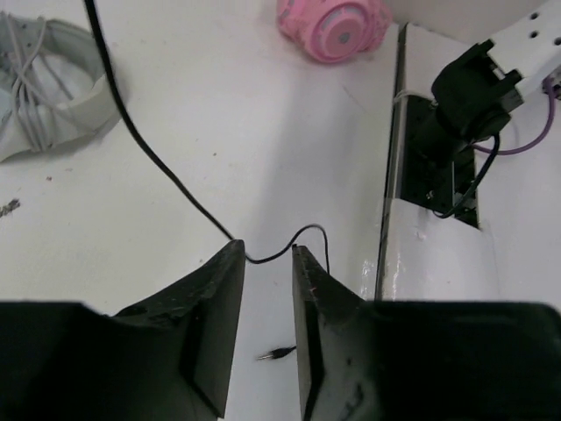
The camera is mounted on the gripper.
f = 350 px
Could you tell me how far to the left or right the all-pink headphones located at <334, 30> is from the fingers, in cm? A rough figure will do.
It comes to 8 cm right.

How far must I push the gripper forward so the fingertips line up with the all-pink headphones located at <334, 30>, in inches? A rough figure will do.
16 in.

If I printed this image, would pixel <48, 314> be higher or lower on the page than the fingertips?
Pixel <48, 314> is lower in the image.

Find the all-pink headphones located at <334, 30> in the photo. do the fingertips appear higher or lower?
The fingertips are lower in the photo.

